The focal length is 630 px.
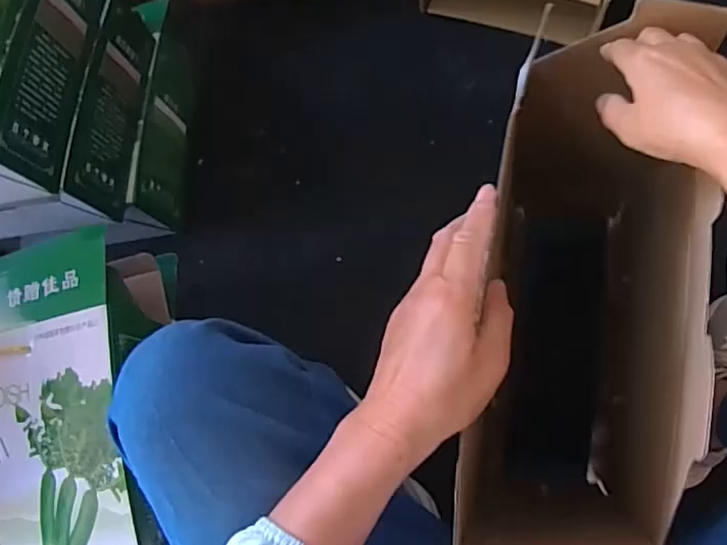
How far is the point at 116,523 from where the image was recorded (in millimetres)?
519

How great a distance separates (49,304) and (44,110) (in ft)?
0.640

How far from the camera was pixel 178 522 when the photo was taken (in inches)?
13.35

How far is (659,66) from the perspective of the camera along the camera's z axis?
304 millimetres

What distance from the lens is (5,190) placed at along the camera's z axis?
27.94 inches

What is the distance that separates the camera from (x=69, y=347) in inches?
22.47

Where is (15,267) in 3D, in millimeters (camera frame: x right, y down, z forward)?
(-383, -10, 607)

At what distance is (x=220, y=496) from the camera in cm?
33.4

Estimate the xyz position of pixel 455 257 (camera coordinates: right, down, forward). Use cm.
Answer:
(5.0, -0.8, 34.0)

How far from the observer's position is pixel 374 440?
31.6cm

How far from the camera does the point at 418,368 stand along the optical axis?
0.322 meters

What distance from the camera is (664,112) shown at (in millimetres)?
291

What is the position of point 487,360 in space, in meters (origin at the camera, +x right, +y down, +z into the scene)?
(0.064, 0.046, 0.322)
